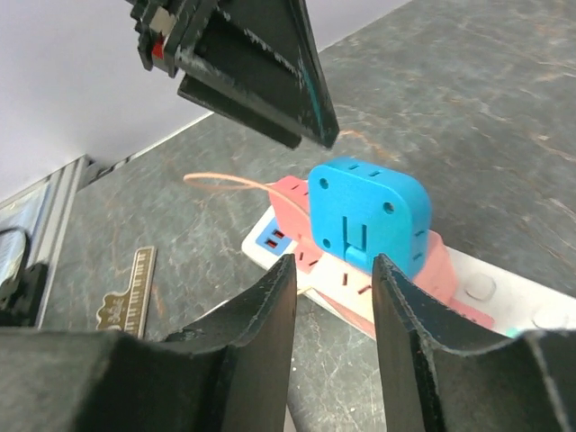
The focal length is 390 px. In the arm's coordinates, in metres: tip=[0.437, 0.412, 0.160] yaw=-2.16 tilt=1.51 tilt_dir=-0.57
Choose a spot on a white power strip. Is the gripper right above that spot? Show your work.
White power strip: at (526, 306)
Spot straight below the gripper: (410, 362)
Offset right in the picture ≈ 0.077 m
Offset up in the picture ≈ 0.016 m
Picture right, in the arm's axes = (cos(yaw), sin(yaw)) = (cos(-2.16), sin(-2.16)) = (-0.556, -0.831)
Picture up, in the arm's axes = (-sin(yaw), cos(yaw)) = (0.831, -0.556)
Move = offset right · picture right + offset up · picture up = 0.077 · (-0.556, -0.831) + 0.016 · (0.831, -0.556) = (-0.030, -0.073) m
Target = tip + move = (0.437, 0.412) + (-0.030, -0.073) = (0.407, 0.339) m
Length of the move = √((-0.030)² + (-0.073)²) = 0.079 m
Lined up (within 0.02 m)? 0.079 ≥ 0.02, so no
